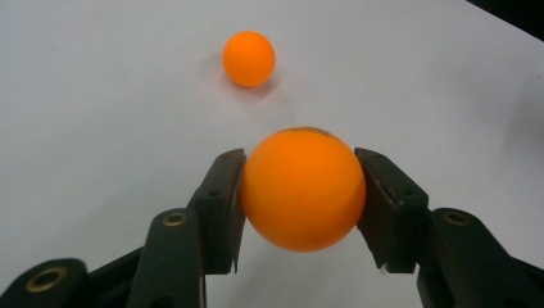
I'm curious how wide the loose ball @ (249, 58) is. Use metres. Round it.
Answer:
0.04 m
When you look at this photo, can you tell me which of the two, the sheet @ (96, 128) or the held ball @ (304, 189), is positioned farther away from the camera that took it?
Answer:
the sheet
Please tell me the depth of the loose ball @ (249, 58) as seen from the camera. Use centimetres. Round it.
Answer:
20 cm
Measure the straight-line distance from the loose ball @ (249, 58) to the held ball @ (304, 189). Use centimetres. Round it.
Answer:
15 cm
